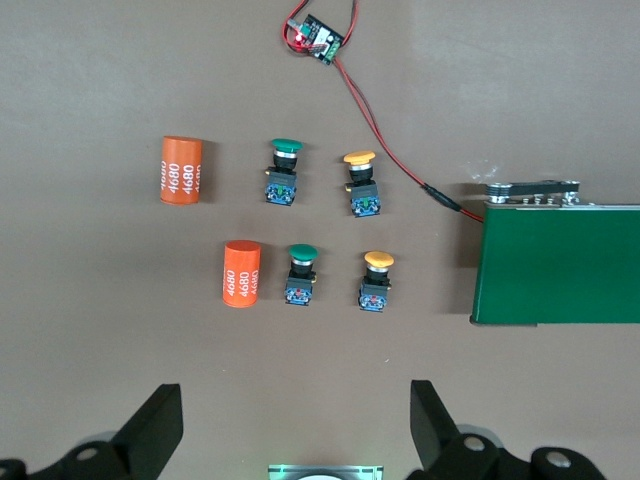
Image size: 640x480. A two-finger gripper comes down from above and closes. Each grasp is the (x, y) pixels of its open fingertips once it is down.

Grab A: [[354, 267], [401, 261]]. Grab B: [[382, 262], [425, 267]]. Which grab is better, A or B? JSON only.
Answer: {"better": "A", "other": "finger_hits_object"}

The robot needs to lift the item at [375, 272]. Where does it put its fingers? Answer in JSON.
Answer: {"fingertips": [[354, 276], [396, 281]]}

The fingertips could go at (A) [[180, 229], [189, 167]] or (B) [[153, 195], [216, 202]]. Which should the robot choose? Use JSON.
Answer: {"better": "B", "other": "finger_hits_object"}

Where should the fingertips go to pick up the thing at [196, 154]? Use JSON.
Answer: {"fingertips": [[158, 178], [213, 158]]}

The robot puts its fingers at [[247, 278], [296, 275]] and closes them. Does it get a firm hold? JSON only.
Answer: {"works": false, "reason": "finger_hits_object"}

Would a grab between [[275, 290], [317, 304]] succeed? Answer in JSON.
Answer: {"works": true}

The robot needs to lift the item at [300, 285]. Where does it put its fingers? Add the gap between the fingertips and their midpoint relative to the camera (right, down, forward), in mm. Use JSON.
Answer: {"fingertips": [[281, 270], [323, 275]], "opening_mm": 58, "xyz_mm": [-29, 39, 537]}

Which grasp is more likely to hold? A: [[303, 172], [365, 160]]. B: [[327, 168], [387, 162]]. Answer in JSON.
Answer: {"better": "B", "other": "finger_hits_object"}

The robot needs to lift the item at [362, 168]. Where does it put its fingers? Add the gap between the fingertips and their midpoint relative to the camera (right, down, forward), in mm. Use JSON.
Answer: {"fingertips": [[337, 187], [382, 180]], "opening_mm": 59, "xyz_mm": [47, -78, 499]}

